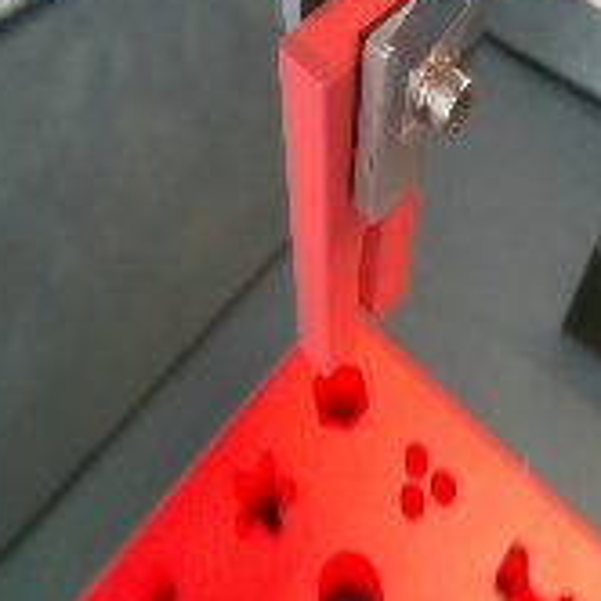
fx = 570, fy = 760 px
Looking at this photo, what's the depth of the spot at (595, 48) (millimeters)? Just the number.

569

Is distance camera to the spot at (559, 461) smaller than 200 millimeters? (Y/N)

N

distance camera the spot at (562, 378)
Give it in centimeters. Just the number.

42.9

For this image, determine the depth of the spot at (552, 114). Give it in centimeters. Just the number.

57.3

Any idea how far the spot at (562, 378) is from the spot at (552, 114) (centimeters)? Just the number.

24.5

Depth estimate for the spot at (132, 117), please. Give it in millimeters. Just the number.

418

